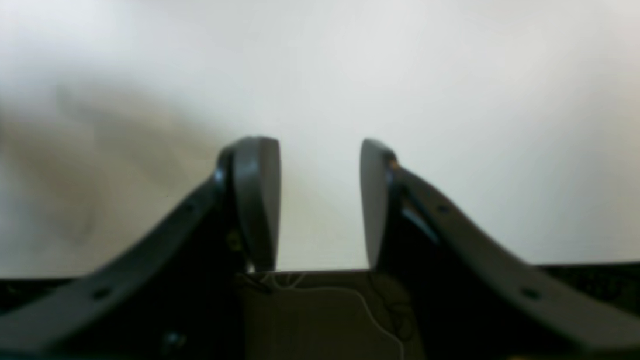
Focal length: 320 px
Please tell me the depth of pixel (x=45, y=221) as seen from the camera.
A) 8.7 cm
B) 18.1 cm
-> B)
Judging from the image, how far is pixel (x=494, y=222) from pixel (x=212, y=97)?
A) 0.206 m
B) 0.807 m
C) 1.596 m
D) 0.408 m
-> A)
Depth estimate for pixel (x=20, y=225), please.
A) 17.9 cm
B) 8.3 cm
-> A)
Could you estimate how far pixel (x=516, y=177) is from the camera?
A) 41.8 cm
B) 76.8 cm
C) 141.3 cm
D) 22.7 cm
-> D)
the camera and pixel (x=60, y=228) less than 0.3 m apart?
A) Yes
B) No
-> A)
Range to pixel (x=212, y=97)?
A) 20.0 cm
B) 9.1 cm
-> A)
